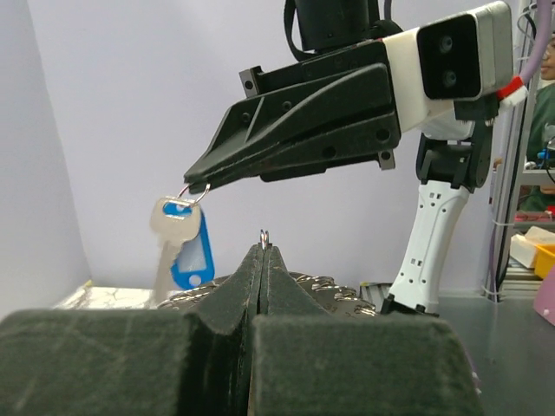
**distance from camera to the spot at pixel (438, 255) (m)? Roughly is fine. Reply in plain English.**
The camera sees the spot at pixel (438, 255) at a depth of 0.50m.

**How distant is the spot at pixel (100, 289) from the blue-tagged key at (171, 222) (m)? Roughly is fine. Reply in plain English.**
In the real scene, the blue-tagged key at (171, 222) and the spot at pixel (100, 289) are separated by 0.86m, point to point.

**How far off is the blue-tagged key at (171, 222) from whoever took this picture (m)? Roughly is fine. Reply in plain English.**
In this image, the depth of the blue-tagged key at (171, 222) is roughly 0.16m.

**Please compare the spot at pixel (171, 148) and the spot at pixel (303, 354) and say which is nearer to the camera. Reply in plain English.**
From the camera's viewpoint, the closer of the spot at pixel (171, 148) and the spot at pixel (303, 354) is the spot at pixel (303, 354).

